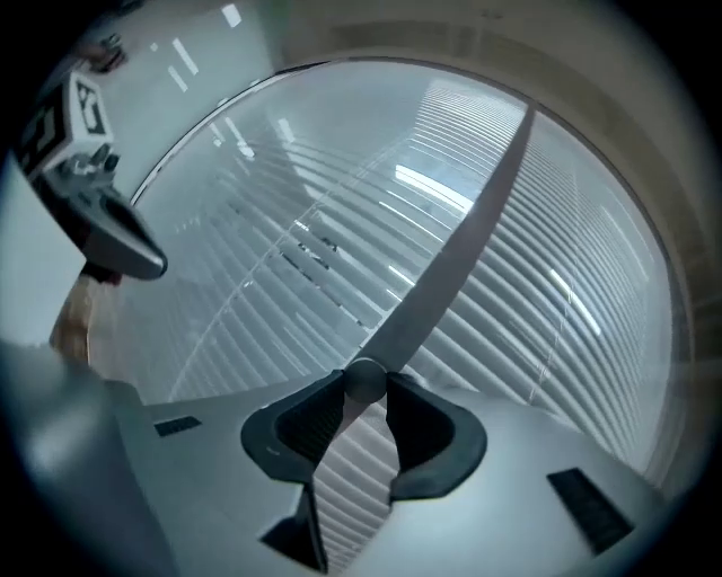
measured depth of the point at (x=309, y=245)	17.4 centimeters.
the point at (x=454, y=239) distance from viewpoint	14.0 centimeters.
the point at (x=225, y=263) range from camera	18.5 centimeters.
